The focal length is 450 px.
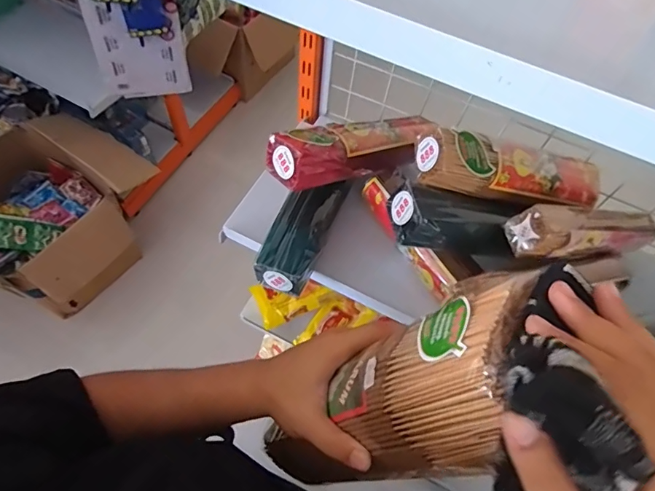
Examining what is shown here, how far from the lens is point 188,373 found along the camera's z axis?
1.322 feet

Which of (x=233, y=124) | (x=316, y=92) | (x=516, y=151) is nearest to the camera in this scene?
(x=516, y=151)

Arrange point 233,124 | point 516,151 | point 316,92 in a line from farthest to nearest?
point 233,124 > point 316,92 > point 516,151

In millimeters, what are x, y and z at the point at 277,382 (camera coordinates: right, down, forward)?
(-39, 107, 351)

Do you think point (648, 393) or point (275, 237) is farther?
point (275, 237)

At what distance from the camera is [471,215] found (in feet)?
1.843

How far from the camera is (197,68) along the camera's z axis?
158.4 centimetres

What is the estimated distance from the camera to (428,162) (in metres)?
0.527

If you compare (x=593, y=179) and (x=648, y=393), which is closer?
(x=648, y=393)

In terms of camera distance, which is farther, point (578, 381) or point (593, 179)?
point (593, 179)

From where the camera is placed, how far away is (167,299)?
1.737m

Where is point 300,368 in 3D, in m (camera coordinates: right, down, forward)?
(-0.021, 0.097, 0.353)

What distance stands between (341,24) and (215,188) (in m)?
1.574

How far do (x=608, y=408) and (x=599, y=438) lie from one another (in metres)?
0.011

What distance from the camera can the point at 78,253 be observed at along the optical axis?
127.8 cm

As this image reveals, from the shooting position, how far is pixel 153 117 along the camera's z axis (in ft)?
5.951

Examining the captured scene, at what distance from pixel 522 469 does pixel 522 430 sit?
0.67 inches

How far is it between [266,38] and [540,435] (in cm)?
186.1

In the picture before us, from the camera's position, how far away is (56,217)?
4.744ft

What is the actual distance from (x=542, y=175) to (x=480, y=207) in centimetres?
9.0

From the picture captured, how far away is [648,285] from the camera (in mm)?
710

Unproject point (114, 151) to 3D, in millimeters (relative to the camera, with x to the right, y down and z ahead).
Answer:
(-698, -308, 1467)

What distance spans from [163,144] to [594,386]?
6.141 ft
